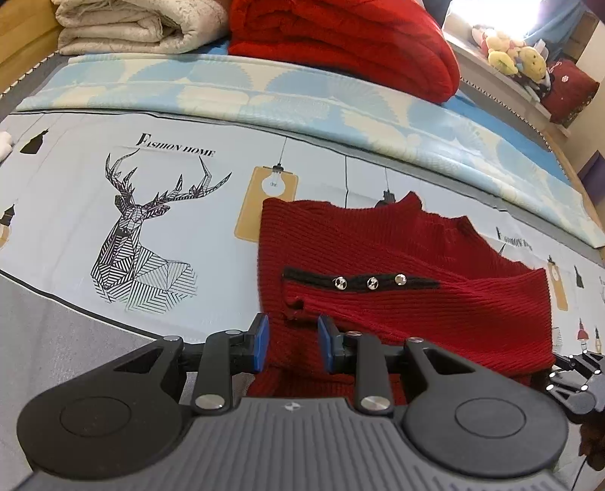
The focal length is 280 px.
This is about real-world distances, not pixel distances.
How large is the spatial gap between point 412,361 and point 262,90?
20.55 inches

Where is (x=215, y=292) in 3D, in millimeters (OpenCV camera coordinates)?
(-79, 39, 272)

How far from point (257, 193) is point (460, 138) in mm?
517

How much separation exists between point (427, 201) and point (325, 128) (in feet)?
0.665

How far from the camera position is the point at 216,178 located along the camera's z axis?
342 millimetres

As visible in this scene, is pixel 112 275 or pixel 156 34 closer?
pixel 112 275

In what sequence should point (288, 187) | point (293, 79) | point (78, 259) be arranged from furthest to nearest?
point (293, 79) > point (288, 187) > point (78, 259)

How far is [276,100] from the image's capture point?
0.450 metres

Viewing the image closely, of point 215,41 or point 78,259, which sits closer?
point 78,259

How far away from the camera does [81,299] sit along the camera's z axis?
231 millimetres

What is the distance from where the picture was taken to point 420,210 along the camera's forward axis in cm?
36.3

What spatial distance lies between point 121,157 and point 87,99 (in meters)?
0.231

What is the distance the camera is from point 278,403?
0.201 feet

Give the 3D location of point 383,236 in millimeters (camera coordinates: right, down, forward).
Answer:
(105, -20, 323)

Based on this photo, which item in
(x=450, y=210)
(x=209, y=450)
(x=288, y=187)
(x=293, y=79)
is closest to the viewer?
(x=209, y=450)

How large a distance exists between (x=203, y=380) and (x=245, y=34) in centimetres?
68.3

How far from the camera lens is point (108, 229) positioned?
0.907 ft

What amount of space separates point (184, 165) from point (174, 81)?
0.262m

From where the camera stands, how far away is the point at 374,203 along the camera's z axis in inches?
14.92

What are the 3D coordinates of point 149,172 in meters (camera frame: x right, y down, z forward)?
(-0.193, -0.107, 0.327)

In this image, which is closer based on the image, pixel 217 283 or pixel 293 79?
pixel 217 283

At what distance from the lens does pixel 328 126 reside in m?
0.432

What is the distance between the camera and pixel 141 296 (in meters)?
0.252
